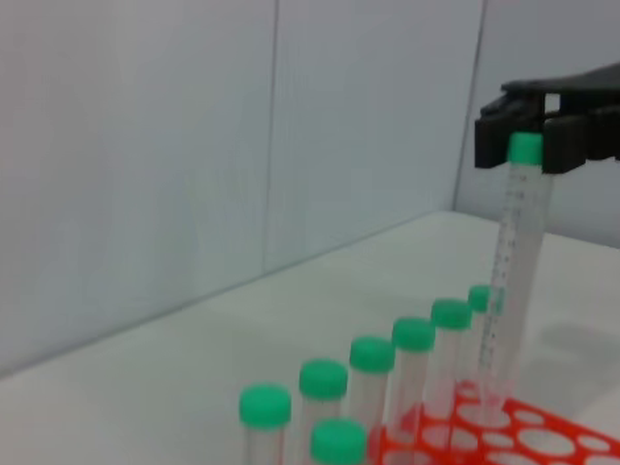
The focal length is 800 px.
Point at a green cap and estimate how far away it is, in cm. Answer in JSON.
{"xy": [338, 440], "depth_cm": 29.7}
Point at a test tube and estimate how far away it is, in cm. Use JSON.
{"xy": [264, 402], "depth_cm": 32.0}
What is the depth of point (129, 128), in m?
0.586
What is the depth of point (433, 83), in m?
0.889
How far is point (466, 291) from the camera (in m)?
0.767
